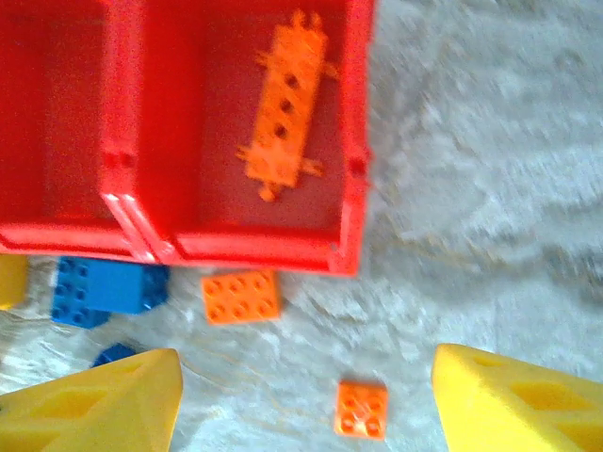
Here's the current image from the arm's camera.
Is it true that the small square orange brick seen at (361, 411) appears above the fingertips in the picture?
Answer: no
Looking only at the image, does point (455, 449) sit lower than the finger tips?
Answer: yes
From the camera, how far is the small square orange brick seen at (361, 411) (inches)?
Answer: about 9.3 inches
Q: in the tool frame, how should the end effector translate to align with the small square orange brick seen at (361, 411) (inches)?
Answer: right by 1.5 inches, then down by 5.4 inches
